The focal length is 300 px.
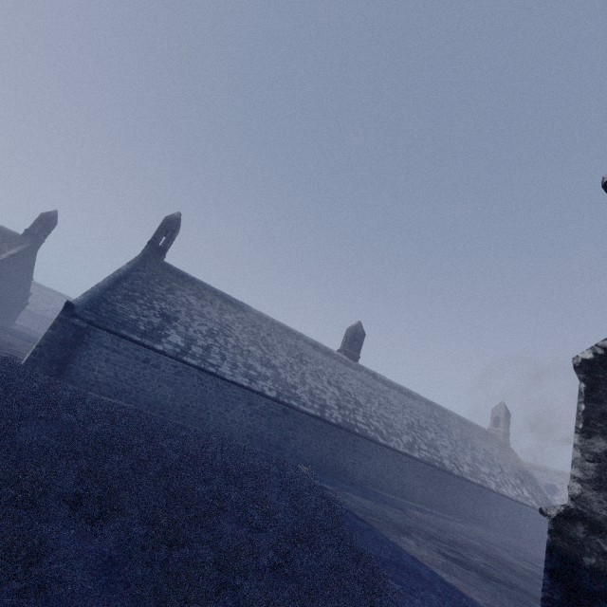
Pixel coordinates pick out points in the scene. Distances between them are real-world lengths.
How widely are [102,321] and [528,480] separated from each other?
4044 cm

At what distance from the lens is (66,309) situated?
14164 mm

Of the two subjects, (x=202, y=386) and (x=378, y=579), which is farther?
(x=202, y=386)

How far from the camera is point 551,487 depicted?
1587 inches

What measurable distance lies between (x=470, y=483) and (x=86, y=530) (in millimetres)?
28547

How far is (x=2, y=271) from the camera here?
2902cm

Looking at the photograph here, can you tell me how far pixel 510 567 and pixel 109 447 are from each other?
15.8m

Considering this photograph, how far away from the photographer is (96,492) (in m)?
4.05

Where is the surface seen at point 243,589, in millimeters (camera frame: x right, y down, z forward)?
(-640, 3040, 3227)

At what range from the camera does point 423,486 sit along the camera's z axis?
2211cm

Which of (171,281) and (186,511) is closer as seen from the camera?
(186,511)

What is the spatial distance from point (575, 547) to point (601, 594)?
0.36 meters

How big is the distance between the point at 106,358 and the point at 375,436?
17.1 metres

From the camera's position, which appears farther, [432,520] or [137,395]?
[432,520]

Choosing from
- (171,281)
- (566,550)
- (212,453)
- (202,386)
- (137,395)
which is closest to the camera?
(566,550)

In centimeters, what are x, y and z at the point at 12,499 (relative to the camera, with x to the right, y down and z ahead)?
(-345, 232, 360)

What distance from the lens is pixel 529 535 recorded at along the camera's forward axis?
26.3 m

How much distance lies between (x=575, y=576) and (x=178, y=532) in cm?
440

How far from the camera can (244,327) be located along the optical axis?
22188 millimetres

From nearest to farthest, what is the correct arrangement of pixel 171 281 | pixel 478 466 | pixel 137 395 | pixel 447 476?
pixel 137 395 → pixel 171 281 → pixel 447 476 → pixel 478 466

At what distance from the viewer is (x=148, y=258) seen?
21.6 metres

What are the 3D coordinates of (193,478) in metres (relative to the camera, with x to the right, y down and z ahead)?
(-2.27, 3.62, 6.28)

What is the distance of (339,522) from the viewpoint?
6738mm
